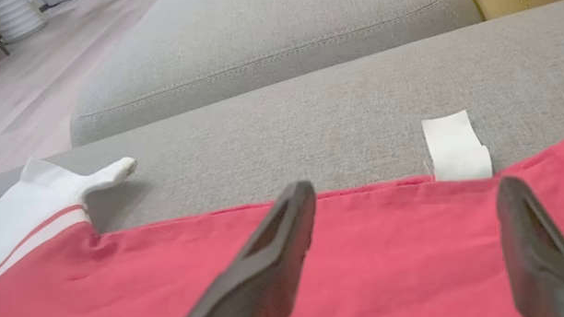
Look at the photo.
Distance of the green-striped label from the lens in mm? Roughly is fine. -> Not in frame.
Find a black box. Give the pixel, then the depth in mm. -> Not in the image.
